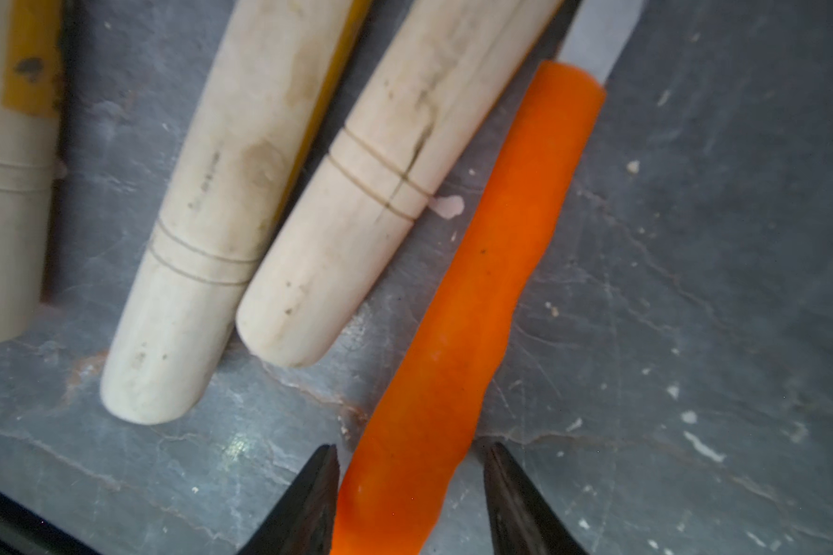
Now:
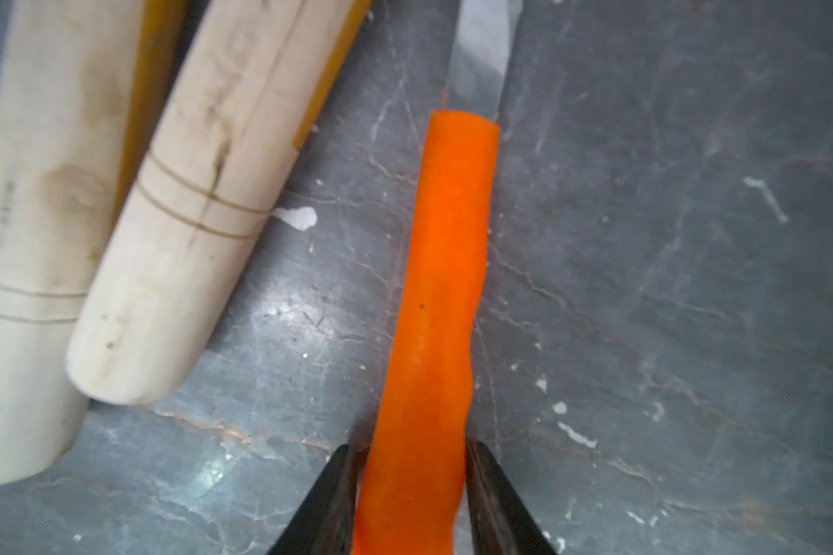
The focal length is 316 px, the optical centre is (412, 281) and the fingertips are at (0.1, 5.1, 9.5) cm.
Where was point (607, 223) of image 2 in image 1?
[773, 230]
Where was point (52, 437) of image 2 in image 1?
[195, 389]
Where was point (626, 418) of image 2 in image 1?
[761, 435]
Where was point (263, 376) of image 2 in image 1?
[388, 356]
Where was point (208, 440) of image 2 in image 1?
[326, 413]
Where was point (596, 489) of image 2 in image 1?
[716, 505]
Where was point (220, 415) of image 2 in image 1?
[342, 390]
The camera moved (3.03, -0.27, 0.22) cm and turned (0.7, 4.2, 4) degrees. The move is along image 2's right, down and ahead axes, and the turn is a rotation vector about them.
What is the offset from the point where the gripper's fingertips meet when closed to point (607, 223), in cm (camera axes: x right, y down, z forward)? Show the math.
Same point in image 1: (773, 230)
Lens distortion: small
Corrected for the turn = (773, 230) rotated by (-0.7, -4.2, -4) degrees = (719, 215)
Parallax in x = 719 − 607 = 112 px
Pixels from centre = 719 − 412 = 307 px
Depth = (focal length × move right − pixels from centre × move ahead) ÷ parallax = (316 × 3.03 − 307 × 0.22) ÷ 112 = (957.48 − 67.54) ÷ 112 = 889.94 ÷ 112 = 7.9 cm
Right of the camera = (x − centre x) × depth ÷ focal length = (607 − 412) × 7.9 ÷ 316 = 4.9 cm
Down from the camera = (y − centre y) × depth ÷ focal length = (223 − 281) × 7.9 ÷ 316 = -1.5 cm
From the fingertips = (right, down, depth) − fingertips = (4.9, -1.5, 7.9) − (0.1, 5.1, 9.5) = (4.8, -6.6, -1.6) cm
Between the fingers? no
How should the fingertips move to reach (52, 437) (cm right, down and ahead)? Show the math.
Same point in image 1: (195, 389)
Lens distortion: small
Corrected for the turn = (195, 389) rotated by (-0.7, -4.2, -4) degrees = (167, 416)
Parallax in x = 167 − 52 = 115 px
Pixels from centre = 167 − 412 = -245 px
Depth = (focal length × move right − pixels from centre × move ahead) ÷ parallax = (316 × 3.03 − (-245) × 0.22) ÷ 115 = (957.48 − (-53.9)) ÷ 115 = 1011.38 ÷ 115 = 8.8 cm
Right of the camera ≈ -10.1 cm
Down from the camera ≈ 4.1 cm
From the fingertips = (right, down, depth) − fingertips = (-10.1, 4.1, 8.8) − (0.1, 5.1, 9.5) = (-10.2, -1.0, -0.7) cm
Between the fingers? no
